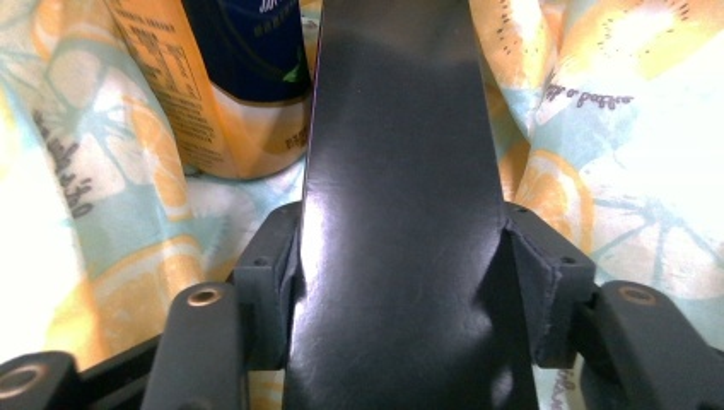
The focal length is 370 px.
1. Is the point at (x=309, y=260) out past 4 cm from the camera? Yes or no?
Yes.
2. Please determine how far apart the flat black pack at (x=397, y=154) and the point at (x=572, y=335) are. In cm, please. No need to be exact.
6 cm.
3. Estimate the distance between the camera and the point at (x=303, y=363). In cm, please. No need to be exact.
7 cm.
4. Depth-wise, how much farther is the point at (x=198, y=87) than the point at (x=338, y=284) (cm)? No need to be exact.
3 cm.
